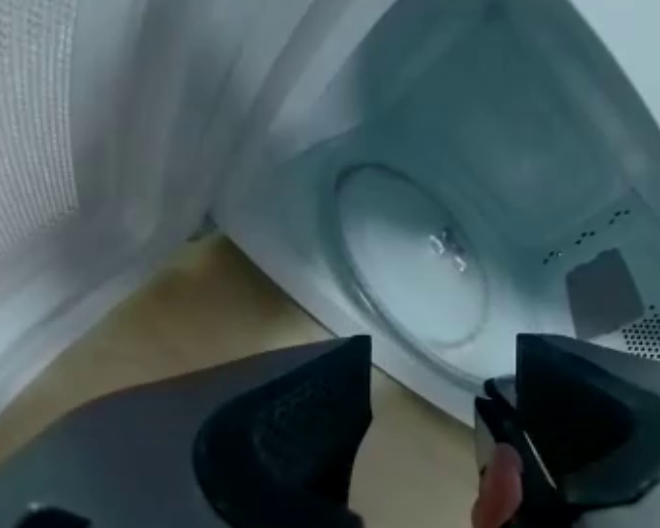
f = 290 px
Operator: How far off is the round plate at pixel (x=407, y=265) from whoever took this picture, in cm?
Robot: Somewhere near 23.8 cm.
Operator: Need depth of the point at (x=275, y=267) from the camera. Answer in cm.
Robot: Maybe 19.3 cm.
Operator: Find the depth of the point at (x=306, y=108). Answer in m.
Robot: Close to 0.125 m.
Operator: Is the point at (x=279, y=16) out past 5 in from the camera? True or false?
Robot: false
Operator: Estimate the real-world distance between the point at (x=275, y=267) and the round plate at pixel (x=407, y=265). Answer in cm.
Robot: Straight line: 10.5 cm.
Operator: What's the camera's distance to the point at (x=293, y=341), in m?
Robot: Maybe 0.211 m.
